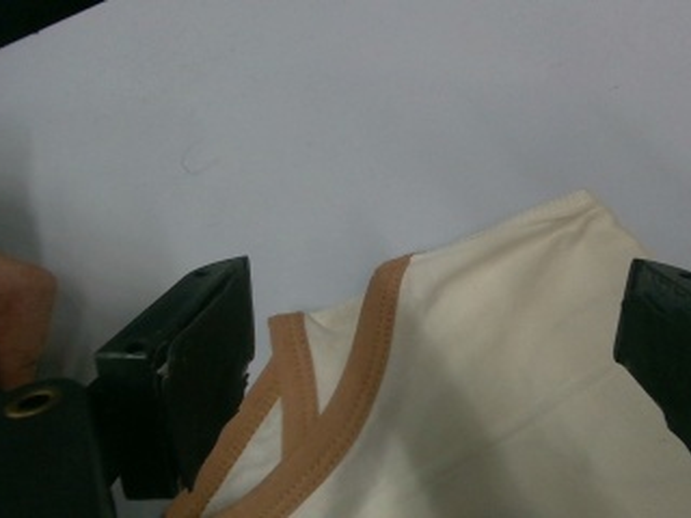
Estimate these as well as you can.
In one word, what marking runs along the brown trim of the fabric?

Stitching

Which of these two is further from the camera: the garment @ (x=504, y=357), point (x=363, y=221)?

point (x=363, y=221)

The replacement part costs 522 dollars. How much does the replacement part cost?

The replacement part costs 522 dollars.

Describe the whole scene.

A cream-coloured piece of clothing with brown edging lies on a plain, light grey surface. Black gripper parts come in from the left and right sides. Part of what looks like a person's hand can be seen at the left edge.

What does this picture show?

It shows a cream garment with brown trim lying on a pale surface, with black gripper fingers on either side.

